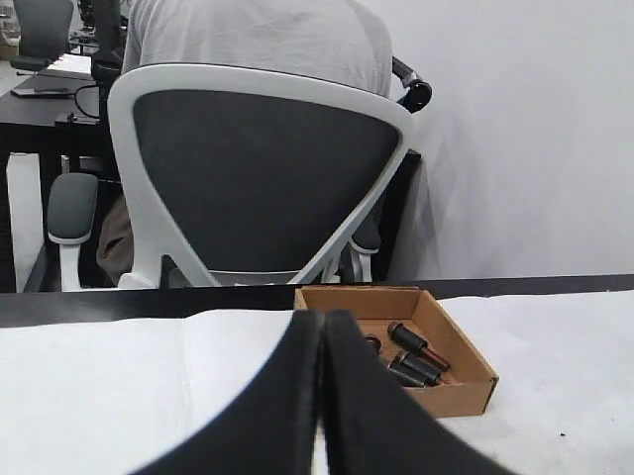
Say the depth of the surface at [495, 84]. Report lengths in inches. 45 in.
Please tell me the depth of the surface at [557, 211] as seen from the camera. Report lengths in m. 0.99 m.
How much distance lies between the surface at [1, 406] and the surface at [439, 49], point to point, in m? 1.28 m.
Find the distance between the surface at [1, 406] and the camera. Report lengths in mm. 372 mm.
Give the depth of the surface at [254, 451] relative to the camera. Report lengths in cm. 6 cm.
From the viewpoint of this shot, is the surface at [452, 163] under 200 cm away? Yes.
